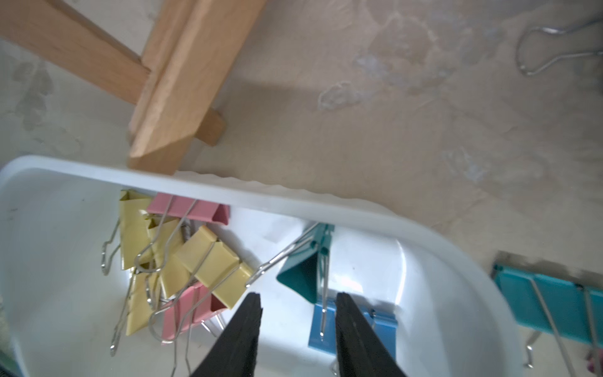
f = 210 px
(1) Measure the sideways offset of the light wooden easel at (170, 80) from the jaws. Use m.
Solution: That's 0.051 meters left.
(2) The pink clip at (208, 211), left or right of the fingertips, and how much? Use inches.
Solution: 2.4 inches left.
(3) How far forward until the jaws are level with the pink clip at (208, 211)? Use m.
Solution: Close to 0.056 meters.
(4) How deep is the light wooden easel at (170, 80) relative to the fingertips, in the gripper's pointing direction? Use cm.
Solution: Close to 3.0 centimeters.
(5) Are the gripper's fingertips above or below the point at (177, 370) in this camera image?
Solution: The gripper's fingertips appear above the point at (177, 370) in the camera image.
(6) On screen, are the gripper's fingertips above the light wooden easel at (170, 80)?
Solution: No.
